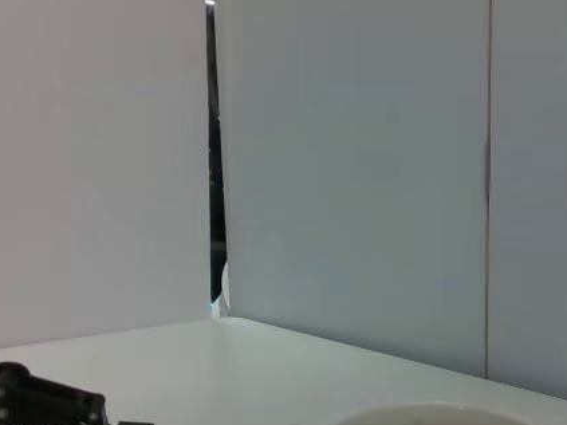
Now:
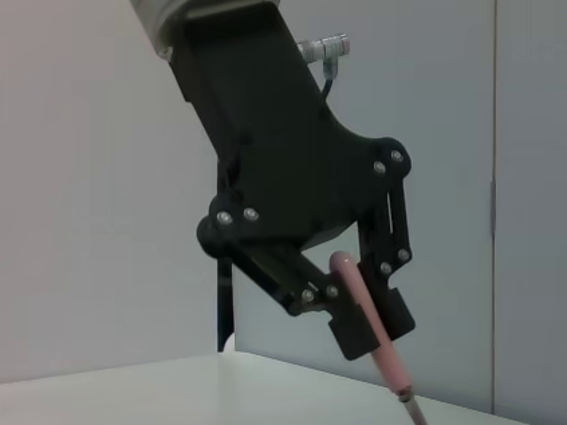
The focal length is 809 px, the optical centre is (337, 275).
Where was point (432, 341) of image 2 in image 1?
[426, 305]
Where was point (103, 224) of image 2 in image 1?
[92, 188]
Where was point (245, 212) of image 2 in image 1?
moved
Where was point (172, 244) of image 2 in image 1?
[162, 209]
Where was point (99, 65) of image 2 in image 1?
[84, 23]
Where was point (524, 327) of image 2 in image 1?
[519, 290]
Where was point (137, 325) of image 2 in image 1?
[128, 290]
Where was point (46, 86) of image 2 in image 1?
[29, 46]
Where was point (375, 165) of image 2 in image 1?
moved
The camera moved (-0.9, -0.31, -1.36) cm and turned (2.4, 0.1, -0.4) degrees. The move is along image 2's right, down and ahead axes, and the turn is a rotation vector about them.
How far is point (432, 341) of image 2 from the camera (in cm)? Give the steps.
Match in image 1: (426, 305)
Lens distortion: small
With the camera's turn undone = (426, 305) rotated by (-2.4, -0.1, 0.4) degrees = (424, 340)
Disparity in x = 424 − 432 = -8 px, too small to triangulate
Depth by eye ≈ 77.5 cm
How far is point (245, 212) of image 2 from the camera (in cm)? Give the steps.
Match in image 1: it moved, so can't triangulate
Depth by eye ≈ 30.1 cm
